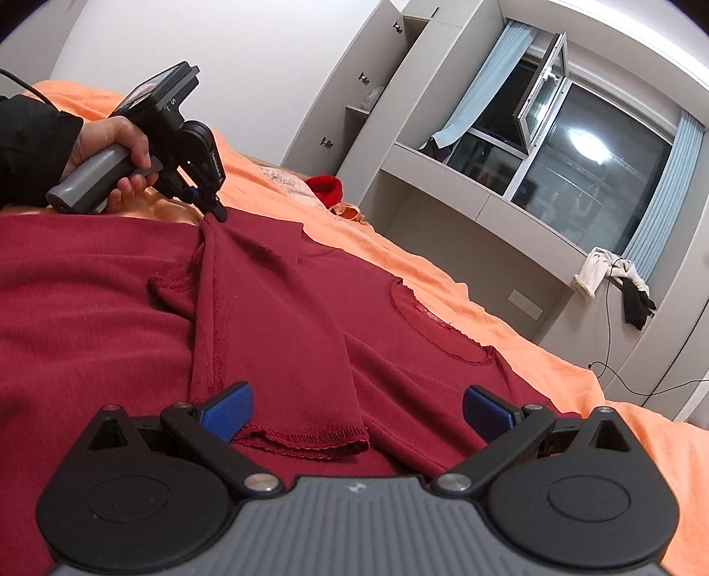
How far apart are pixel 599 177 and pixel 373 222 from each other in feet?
6.089

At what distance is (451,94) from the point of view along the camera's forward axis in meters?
1.907

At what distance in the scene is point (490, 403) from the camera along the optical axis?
0.109 metres

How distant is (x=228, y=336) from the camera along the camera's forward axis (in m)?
0.177

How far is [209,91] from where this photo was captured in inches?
52.42

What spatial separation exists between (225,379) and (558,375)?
1.788 ft

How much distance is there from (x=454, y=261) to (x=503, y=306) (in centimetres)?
46.8

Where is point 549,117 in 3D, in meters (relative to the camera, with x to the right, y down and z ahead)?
(1.467, -1.483, 1.894)

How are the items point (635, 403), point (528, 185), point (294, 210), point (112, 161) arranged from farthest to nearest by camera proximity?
point (528, 185) → point (635, 403) → point (294, 210) → point (112, 161)

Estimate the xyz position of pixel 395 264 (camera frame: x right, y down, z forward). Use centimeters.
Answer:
(6.8, -8.5, 60.6)

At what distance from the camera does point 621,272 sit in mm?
1338

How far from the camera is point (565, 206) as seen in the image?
2.076m

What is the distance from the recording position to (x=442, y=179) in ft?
5.747

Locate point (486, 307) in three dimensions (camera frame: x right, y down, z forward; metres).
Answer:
(0.888, -0.020, 2.169)

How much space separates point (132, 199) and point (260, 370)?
0.242m

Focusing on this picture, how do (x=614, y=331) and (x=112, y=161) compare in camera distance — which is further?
(x=614, y=331)

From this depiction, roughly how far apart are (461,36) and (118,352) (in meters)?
2.469

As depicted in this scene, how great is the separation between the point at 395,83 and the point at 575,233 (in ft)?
5.599

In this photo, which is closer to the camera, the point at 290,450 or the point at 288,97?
the point at 290,450

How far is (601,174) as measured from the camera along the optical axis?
6.211 feet

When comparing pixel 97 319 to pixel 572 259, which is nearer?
pixel 97 319

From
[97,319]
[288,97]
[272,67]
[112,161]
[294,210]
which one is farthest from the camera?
[288,97]

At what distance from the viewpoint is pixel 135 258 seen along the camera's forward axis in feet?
0.635
